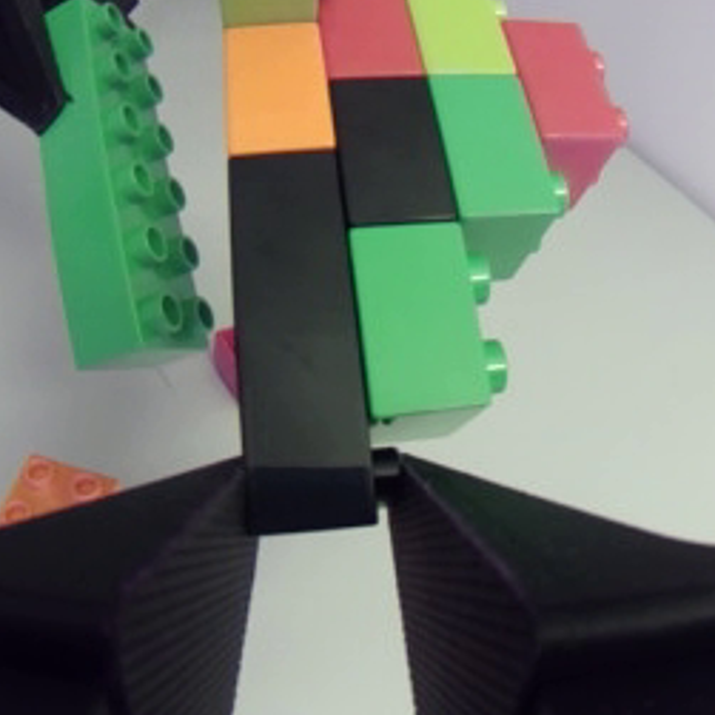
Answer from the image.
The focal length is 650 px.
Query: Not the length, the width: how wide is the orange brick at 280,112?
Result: approx. 0.022 meters
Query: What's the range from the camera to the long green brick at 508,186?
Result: approx. 0.128 meters
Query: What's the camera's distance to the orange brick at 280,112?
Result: approx. 0.133 meters
